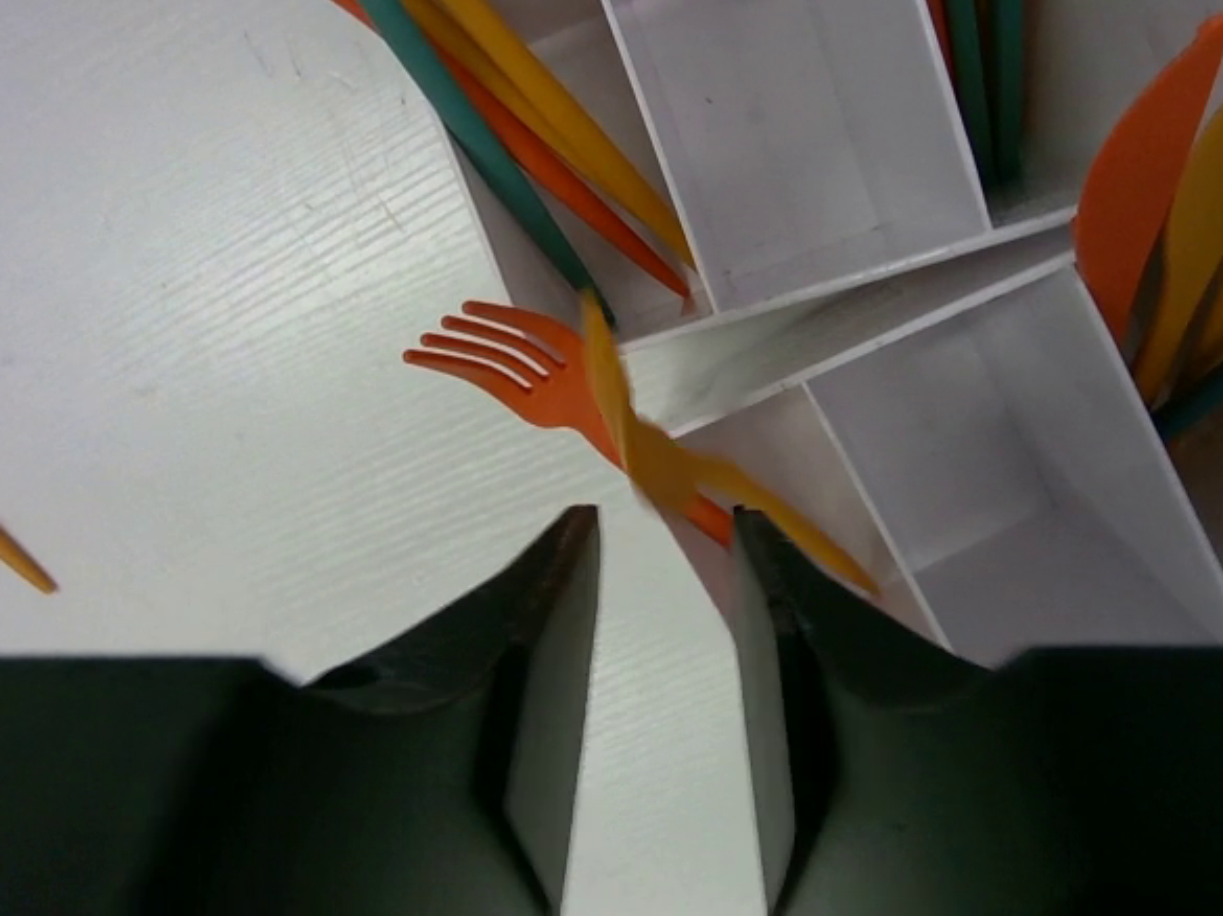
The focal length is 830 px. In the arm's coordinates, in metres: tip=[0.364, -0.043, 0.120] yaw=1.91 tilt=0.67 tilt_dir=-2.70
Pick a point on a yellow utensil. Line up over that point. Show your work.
Yellow utensil: pixel (1215, 185)
Going straight down, the gripper lands at: (698, 405)
Error right in the image ≈ 0.082 m
Error up in the image ≈ 0.057 m
Image right, in the arm's axes = (cos(yaw), sin(yaw)) = (cos(1.91), sin(1.91)) = (-0.333, 0.943)
Image up, in the arm's axes = (-sin(yaw), cos(yaw)) = (-0.943, -0.333)
Move = error right * image right + error up * image up = 0.082 * (-0.333, 0.943) + 0.057 * (-0.943, -0.333) = (-0.081, 0.058) m
Goal = tip + move = (0.364, -0.043) + (-0.081, 0.058) = (0.283, 0.015) m
Length of the move = sqrt((-0.081)^2 + 0.058^2) = 0.100 m
Lined up before the move (within 0.02 m)? 0.100 >= 0.02, so no
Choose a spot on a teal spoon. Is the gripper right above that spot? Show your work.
Teal spoon: pixel (429, 74)
Going straight down, the gripper lands at: (698, 405)
Error right in the image ≈ -0.053 m
Error up in the image ≈ 0.087 m
Image right, in the arm's axes = (cos(yaw), sin(yaw)) = (cos(1.91), sin(1.91)) = (-0.333, 0.943)
Image up, in the arm's axes = (-sin(yaw), cos(yaw)) = (-0.943, -0.333)
Move = error right * image right + error up * image up = -0.053 * (-0.333, 0.943) + 0.087 * (-0.943, -0.333) = (-0.064, -0.079) m
Goal = tip + move = (0.364, -0.043) + (-0.064, -0.079) = (0.300, -0.122) m
Length of the move = sqrt((-0.064)^2 + (-0.079)^2) = 0.102 m
Lined up (within 0.02 m)? 0.102 >= 0.02, so no
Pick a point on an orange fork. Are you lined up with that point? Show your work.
Orange fork: pixel (546, 387)
Going straight down, the gripper lands at: (698, 405)
Error right in the image ≈ -0.028 m
Error up in the image ≈ 0.020 m
Image right, in the arm's axes = (cos(yaw), sin(yaw)) = (cos(1.91), sin(1.91)) = (-0.333, 0.943)
Image up, in the arm's axes = (-sin(yaw), cos(yaw)) = (-0.943, -0.333)
Move = error right * image right + error up * image up = -0.028 * (-0.333, 0.943) + 0.020 * (-0.943, -0.333) = (-0.010, -0.033) m
Goal = tip + move = (0.364, -0.043) + (-0.010, -0.033) = (0.354, -0.076) m
Length of the move = sqrt((-0.010)^2 + (-0.033)^2) = 0.034 m
Lined up (within 0.02 m)? 0.034 >= 0.02, so no
